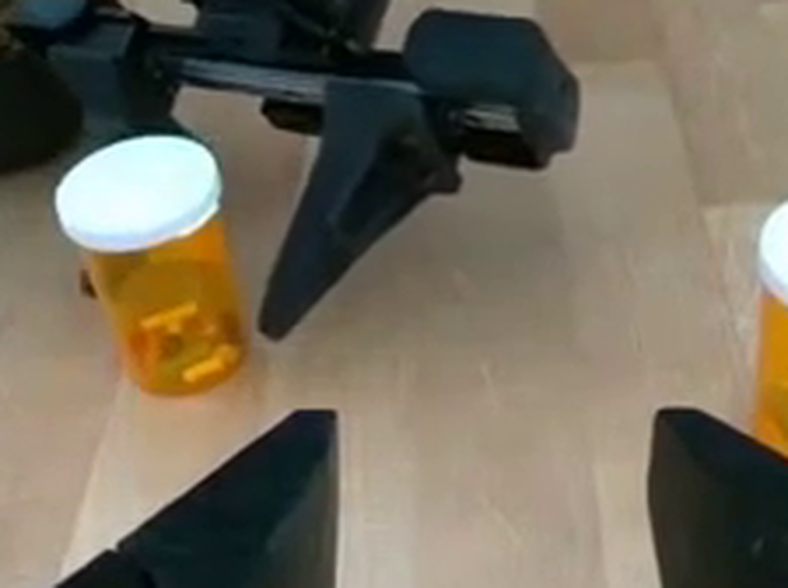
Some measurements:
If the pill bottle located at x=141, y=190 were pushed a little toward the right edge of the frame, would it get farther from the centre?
no
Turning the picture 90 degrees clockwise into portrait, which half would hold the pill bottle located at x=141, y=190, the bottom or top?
top
